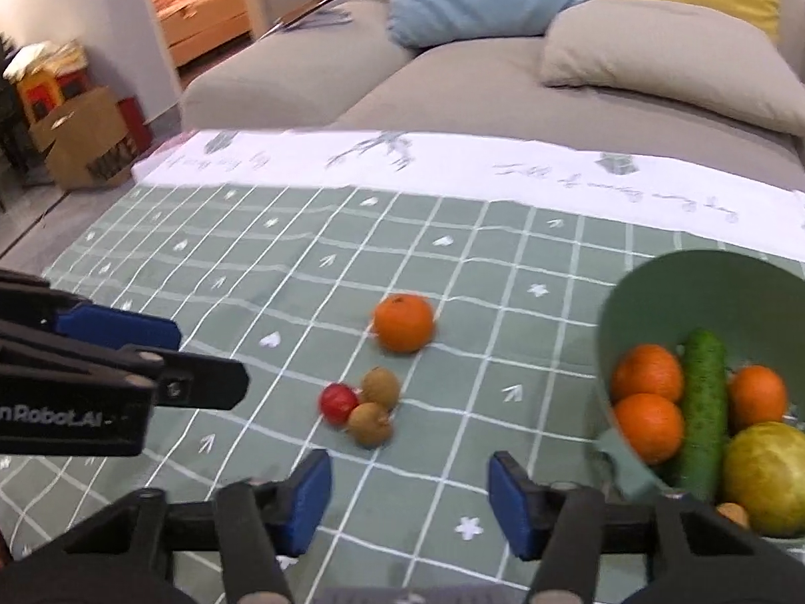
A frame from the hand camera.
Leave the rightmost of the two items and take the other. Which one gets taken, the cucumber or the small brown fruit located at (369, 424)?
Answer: the small brown fruit
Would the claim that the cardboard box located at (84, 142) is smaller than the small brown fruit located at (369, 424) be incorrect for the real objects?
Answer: yes
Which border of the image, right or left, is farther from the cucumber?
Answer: left
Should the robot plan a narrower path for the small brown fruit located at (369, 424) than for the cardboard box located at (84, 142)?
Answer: yes
